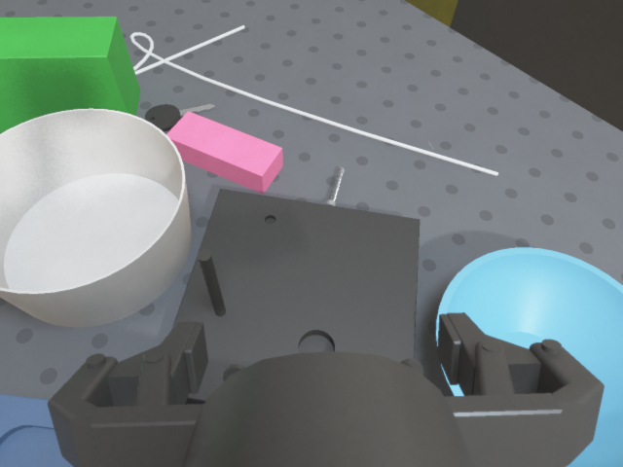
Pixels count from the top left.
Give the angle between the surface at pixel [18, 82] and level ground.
About 90 degrees.
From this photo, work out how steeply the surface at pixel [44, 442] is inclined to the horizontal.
About 0 degrees.
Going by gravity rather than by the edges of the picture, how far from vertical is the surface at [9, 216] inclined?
About 6 degrees.
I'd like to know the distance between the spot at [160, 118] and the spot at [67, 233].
About 0.12 m.
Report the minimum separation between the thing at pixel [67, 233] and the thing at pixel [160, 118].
About 0.05 m.
